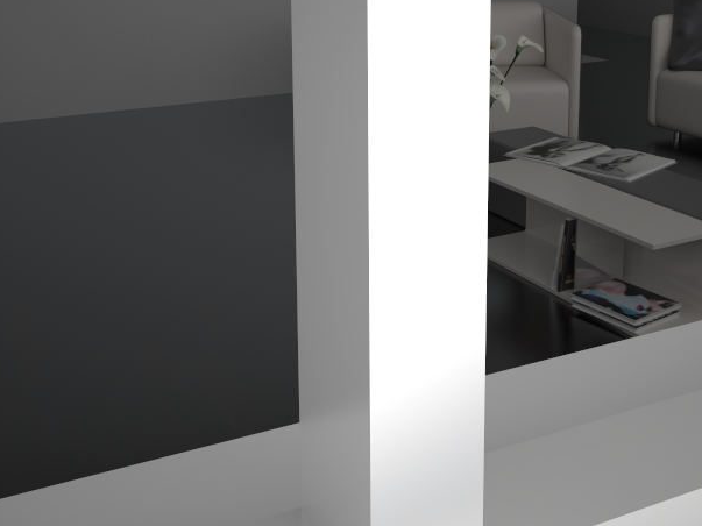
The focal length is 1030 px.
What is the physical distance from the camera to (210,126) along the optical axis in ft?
19.1

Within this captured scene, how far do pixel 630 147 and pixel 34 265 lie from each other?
3061 millimetres

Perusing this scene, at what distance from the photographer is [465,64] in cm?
58

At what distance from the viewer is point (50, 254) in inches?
155

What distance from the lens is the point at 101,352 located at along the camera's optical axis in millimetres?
3153

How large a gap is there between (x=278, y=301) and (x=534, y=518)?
9.04 feet

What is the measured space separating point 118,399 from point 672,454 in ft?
7.37

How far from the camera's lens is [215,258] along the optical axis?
12.7 feet

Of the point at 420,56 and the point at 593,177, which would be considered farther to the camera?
the point at 593,177

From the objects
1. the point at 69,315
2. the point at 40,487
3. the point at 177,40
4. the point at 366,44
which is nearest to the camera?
the point at 366,44

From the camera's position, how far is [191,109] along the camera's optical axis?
20.5 feet

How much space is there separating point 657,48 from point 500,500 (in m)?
4.97

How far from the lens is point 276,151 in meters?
5.29

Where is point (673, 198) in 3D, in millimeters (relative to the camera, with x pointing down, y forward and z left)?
(-215, 3443, -1081)

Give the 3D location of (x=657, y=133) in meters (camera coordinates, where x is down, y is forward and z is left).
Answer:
(-0.70, 5.58, -1.68)

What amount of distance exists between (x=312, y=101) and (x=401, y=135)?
0.27ft

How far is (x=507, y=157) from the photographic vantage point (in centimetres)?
414

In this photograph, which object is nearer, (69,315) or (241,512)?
(241,512)

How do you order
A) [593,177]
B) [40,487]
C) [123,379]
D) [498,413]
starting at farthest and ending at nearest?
[593,177] > [123,379] > [40,487] > [498,413]

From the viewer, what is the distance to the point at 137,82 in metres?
6.24

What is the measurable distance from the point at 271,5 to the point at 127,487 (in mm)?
5840

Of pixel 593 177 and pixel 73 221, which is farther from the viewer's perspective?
pixel 73 221

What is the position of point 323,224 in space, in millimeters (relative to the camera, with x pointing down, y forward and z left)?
(-25, 649, 17)
